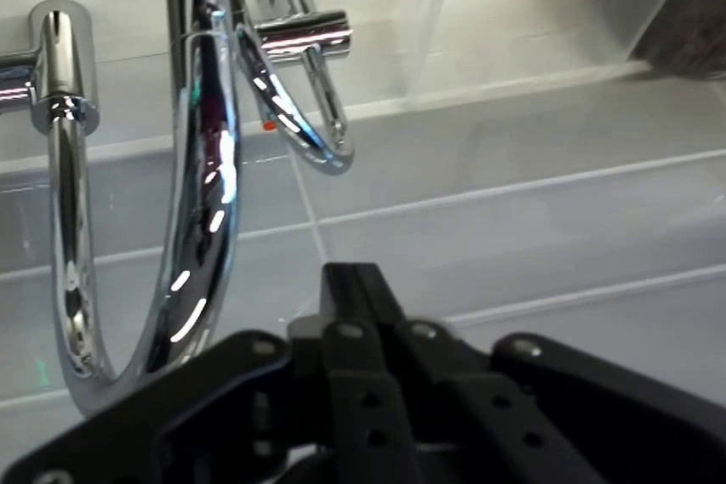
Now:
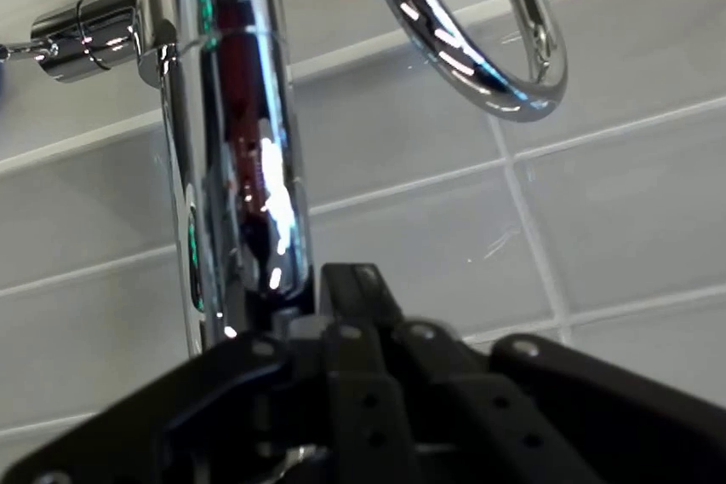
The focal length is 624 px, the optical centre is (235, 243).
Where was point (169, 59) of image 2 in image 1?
[62, 110]
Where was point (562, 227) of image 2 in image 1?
hidden
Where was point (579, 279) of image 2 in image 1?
hidden
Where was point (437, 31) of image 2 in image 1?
[278, 100]
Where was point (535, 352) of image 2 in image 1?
on the gripper
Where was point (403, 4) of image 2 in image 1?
[255, 79]
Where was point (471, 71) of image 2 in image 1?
[297, 129]
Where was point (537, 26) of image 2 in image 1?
[334, 120]
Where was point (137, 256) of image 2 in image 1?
[0, 276]
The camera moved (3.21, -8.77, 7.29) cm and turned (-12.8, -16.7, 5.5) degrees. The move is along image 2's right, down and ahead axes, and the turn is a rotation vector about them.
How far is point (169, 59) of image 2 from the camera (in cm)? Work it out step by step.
Same point in image 1: (62, 110)
Lens distortion: small
With the camera's turn undone = (62, 110) rotated by (12.8, 16.7, -5.5) degrees = (224, -28)
Parallax in y = -28 - 59 = -87 px
Pixels from centre = -28 - 243 = -271 px
Depth = (focal length × move down - pixels from centre × move ahead) / parallax = (624 × (-8.77) - (-271) × 7.29) / (-87) = (-5472.48 - (-1975.59)) / (-87) = -3496.89 / (-87) = 40.2 cm
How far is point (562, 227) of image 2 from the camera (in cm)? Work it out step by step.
Same point in image 1: hidden, so can't triangulate
Estimated depth ≈ 36.6 cm
